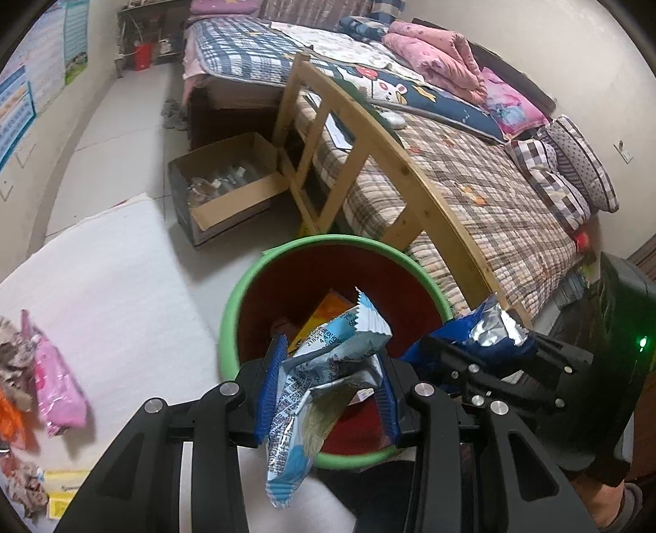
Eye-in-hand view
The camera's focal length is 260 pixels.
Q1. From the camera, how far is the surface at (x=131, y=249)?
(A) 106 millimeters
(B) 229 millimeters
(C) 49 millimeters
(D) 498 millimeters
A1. (B)

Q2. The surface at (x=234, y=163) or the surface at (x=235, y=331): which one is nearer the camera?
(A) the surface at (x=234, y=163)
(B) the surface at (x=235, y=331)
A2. (B)

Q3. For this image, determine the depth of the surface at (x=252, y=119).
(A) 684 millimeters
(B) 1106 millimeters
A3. (A)

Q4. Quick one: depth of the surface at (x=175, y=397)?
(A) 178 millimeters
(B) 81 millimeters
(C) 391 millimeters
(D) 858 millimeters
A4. (A)

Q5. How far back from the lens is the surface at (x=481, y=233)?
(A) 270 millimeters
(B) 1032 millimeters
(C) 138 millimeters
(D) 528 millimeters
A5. (D)

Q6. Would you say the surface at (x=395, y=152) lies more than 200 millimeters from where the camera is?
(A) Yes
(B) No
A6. (A)

